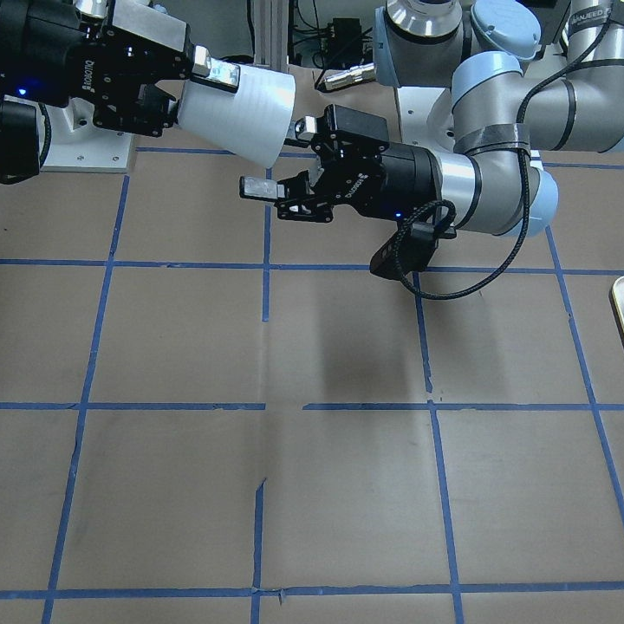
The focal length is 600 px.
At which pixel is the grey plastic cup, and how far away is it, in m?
(253, 124), 0.492 m
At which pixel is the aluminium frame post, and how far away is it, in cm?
(270, 16), 109.0 cm
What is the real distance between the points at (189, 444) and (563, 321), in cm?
59.7
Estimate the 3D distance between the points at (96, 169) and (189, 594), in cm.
70.9
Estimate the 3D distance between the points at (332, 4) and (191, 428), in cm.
208.4
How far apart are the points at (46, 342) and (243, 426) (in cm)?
31.9
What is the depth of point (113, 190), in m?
1.034
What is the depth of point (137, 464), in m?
0.804
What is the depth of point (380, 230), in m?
1.016
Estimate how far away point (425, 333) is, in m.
0.923
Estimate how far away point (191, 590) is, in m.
0.728
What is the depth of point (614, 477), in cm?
82.6
